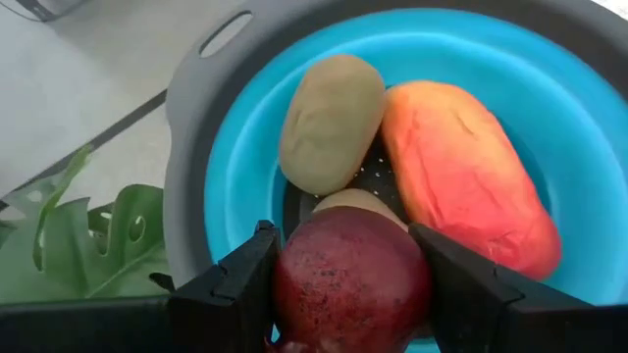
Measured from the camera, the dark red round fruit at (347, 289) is 73mm away.
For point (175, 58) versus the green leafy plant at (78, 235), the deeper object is point (175, 58).
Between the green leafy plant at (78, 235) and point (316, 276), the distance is 136mm.
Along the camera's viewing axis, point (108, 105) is 1680mm out.
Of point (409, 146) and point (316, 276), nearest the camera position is point (316, 276).
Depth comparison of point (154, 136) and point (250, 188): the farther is point (154, 136).
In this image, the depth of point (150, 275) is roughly 152mm.
